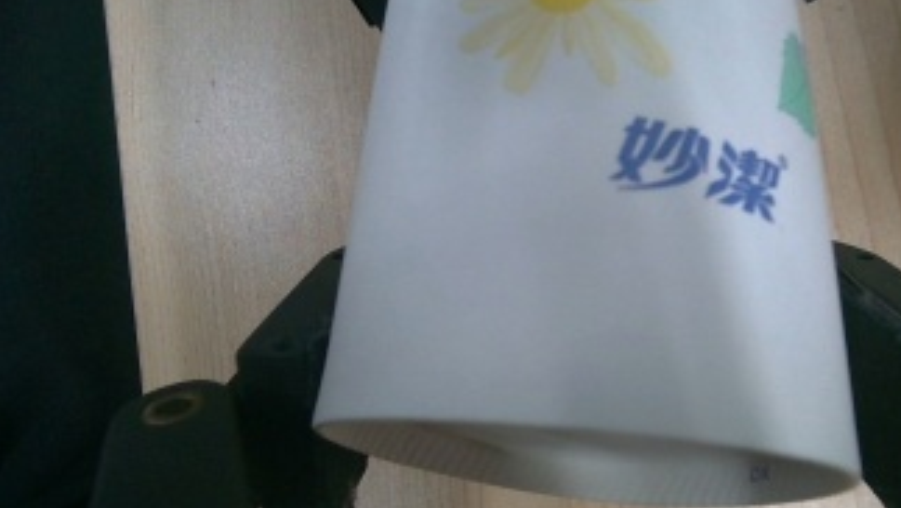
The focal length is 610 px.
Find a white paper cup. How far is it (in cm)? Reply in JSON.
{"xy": [587, 344], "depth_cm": 5.1}
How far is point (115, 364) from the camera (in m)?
0.19
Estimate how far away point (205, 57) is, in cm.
17.1
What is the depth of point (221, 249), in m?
0.17
